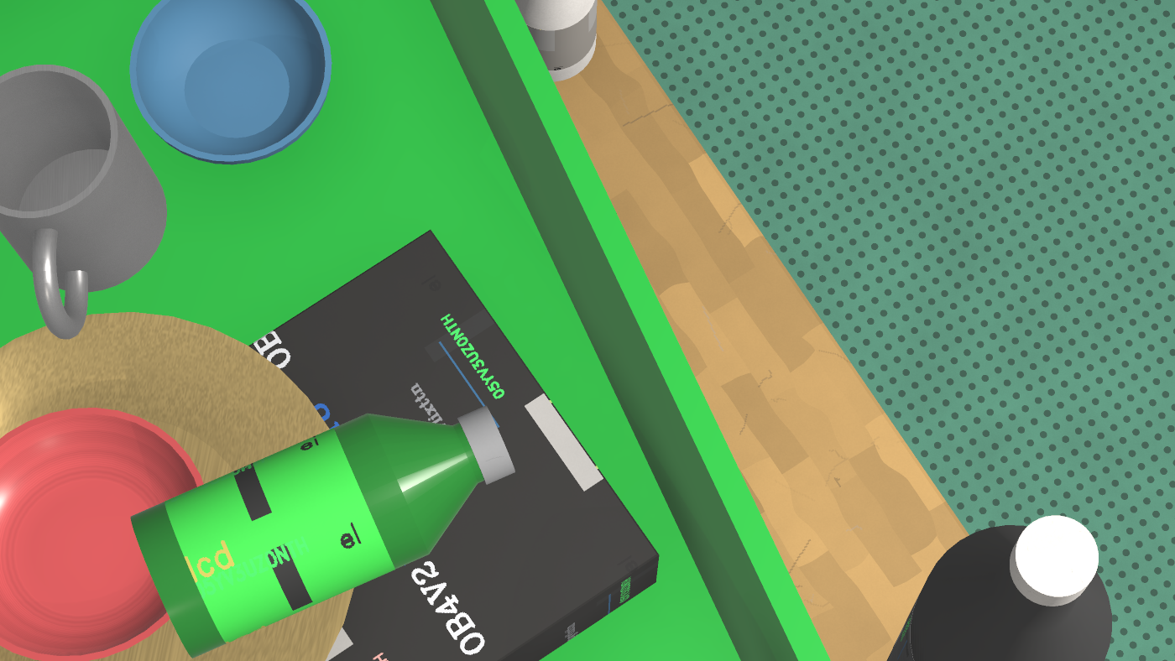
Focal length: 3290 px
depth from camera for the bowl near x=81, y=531 1.40 metres
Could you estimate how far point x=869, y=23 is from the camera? 2.32 metres
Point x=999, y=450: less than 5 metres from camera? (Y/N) Y
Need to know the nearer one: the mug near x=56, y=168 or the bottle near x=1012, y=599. the bottle
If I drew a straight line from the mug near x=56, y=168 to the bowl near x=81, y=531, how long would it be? 0.17 metres
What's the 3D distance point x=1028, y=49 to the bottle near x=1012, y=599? 1.15 metres
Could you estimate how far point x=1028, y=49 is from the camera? 2.32 metres
